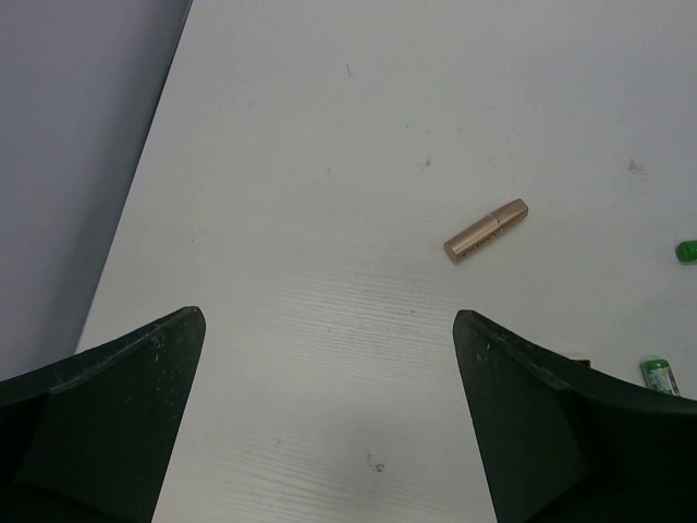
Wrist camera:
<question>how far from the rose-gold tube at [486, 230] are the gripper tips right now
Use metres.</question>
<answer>roughly 0.259 m</answer>
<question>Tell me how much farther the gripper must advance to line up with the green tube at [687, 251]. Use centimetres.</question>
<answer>roughly 15.7 cm</answer>
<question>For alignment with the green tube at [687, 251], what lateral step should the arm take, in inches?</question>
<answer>11.6 in to the right</answer>
